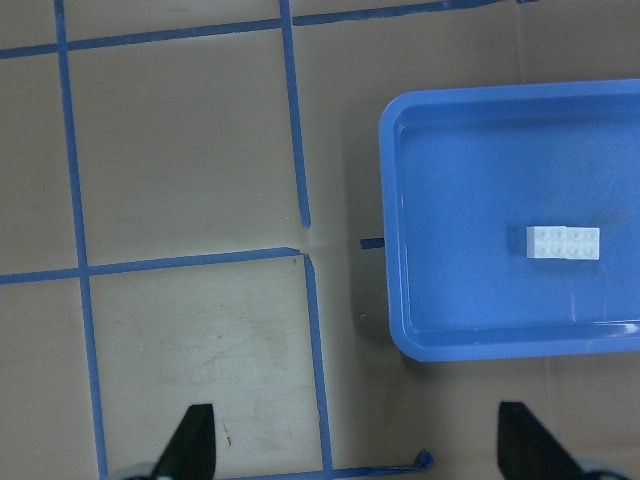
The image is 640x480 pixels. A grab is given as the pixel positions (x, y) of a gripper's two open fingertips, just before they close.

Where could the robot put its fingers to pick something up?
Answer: [[557, 267], [558, 217]]

